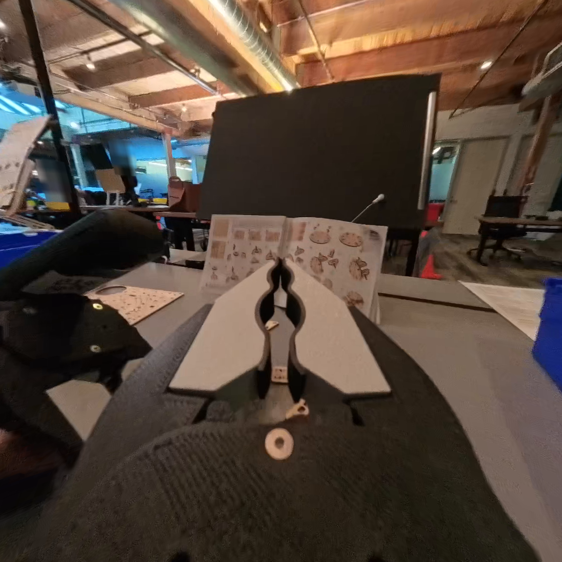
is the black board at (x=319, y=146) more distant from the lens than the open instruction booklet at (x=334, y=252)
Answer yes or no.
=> yes
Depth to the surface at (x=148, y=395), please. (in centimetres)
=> 6.3
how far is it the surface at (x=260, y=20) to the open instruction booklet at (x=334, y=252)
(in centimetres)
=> 460.5
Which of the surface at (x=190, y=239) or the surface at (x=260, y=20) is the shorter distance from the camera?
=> surface at (x=190, y=239)
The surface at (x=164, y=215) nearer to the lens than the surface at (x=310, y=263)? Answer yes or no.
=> no
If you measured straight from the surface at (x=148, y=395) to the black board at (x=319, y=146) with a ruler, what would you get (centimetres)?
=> 51.0
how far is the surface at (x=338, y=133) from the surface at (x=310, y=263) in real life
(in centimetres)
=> 26.7
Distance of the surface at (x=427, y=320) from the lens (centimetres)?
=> 40.3
